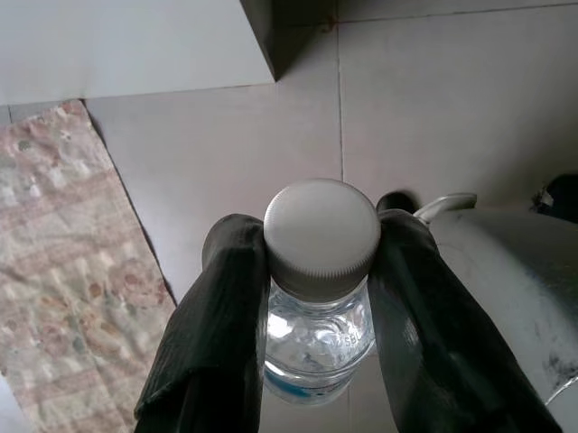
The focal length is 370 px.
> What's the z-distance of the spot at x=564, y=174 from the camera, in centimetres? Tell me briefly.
Depth: 59.9 cm.
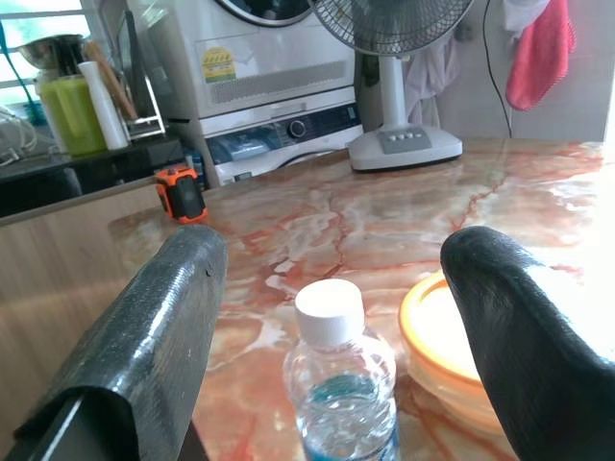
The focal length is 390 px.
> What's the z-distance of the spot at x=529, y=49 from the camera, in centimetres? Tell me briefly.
Depth: 89.6 cm.
